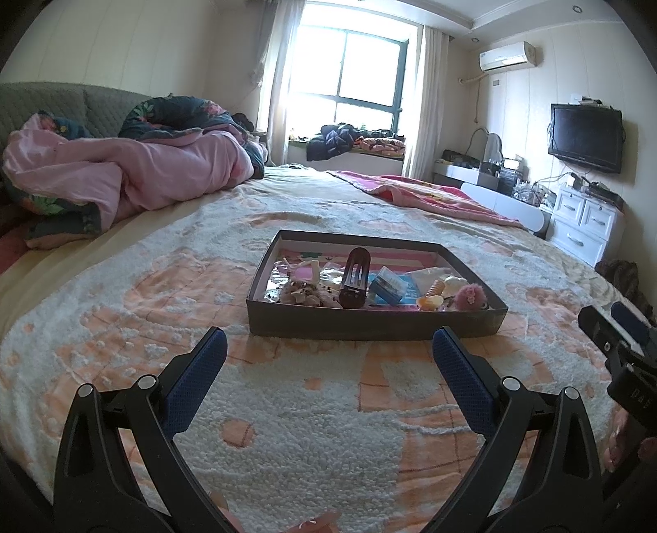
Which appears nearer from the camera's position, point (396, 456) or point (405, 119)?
point (396, 456)

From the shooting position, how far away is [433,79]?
228.3 centimetres

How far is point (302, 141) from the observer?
107.03 inches

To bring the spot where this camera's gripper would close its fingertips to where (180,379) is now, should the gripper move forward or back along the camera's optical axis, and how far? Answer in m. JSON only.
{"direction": "back", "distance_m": 0.064}

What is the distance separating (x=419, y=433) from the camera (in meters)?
0.145

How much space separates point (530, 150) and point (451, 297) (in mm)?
2543

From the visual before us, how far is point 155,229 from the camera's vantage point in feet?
1.499

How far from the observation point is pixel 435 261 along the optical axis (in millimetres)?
448

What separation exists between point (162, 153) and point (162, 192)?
0.372 ft

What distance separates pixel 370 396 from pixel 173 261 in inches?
13.56

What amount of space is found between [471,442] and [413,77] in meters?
3.573

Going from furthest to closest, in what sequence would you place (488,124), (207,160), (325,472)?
(488,124) → (207,160) → (325,472)

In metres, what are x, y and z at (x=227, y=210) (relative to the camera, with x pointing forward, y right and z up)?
(0.609, -0.257, 0.130)

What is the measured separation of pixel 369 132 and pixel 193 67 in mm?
2266

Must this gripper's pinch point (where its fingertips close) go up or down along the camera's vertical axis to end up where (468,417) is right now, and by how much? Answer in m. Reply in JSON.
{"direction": "down", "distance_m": 0.021}

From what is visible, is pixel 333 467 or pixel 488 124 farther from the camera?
pixel 488 124

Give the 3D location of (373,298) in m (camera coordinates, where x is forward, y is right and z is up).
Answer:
(0.313, 0.058, -0.046)

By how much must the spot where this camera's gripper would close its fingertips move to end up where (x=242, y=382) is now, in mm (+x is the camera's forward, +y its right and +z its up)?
(47, -68, -62)

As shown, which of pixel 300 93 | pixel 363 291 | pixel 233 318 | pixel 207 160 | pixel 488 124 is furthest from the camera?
pixel 300 93

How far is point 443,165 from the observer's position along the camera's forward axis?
2683 mm

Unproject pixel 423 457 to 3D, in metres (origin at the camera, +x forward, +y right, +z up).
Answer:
(0.127, 0.067, -0.137)

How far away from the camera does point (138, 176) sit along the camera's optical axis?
1.644 ft

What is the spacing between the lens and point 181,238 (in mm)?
432

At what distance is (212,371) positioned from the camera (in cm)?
9.0

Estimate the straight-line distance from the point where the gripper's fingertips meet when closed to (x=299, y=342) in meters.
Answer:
0.117

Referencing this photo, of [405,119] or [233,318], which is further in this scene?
[405,119]

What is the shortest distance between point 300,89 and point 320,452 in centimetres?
363.0
